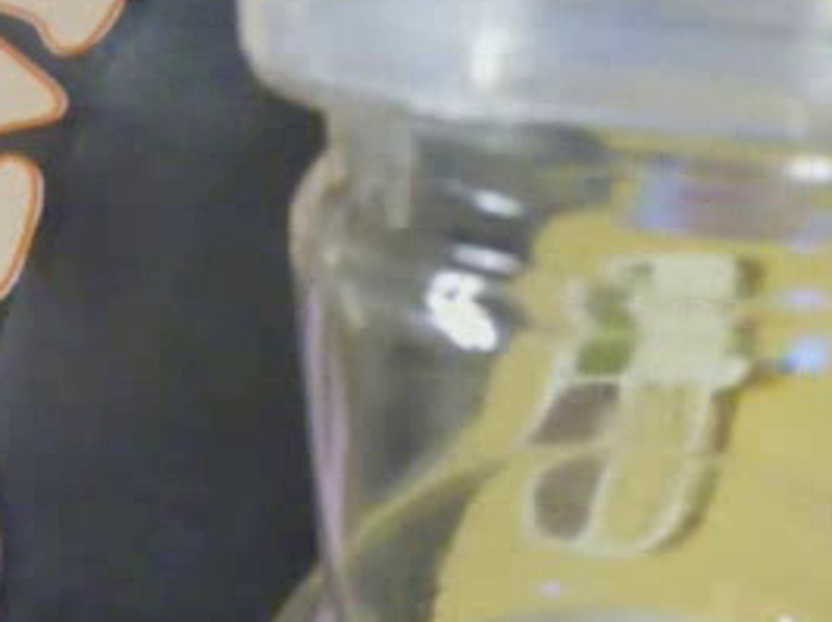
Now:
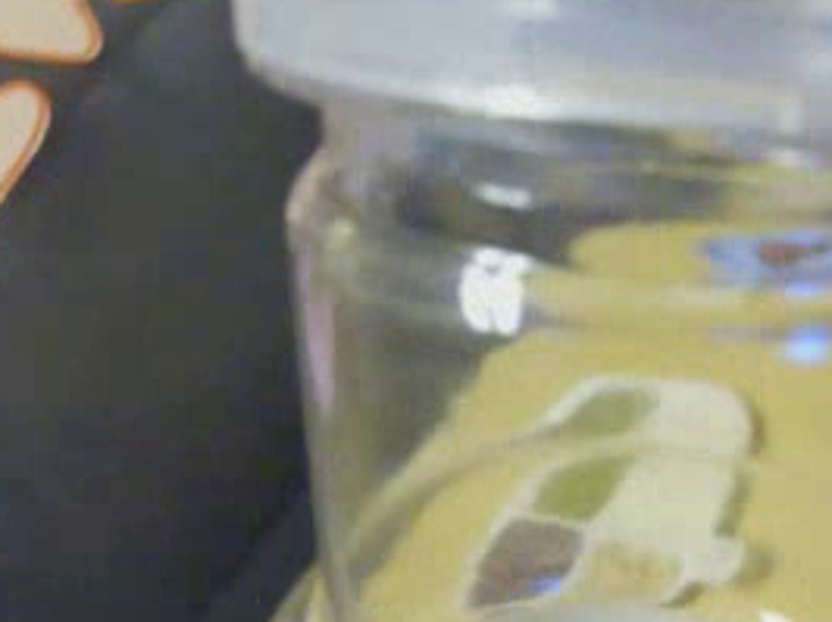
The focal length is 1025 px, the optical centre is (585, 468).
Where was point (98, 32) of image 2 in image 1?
[60, 90]
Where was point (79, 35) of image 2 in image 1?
[44, 98]
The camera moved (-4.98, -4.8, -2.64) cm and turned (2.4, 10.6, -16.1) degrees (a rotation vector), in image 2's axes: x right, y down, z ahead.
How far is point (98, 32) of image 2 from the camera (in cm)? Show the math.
Match in image 1: (60, 90)
Lens distortion: too large to triangulate
Estimated depth ≈ 58.4 cm
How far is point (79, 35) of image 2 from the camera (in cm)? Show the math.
Match in image 1: (44, 98)
Lens distortion: too large to triangulate
Estimated depth ≈ 57.9 cm
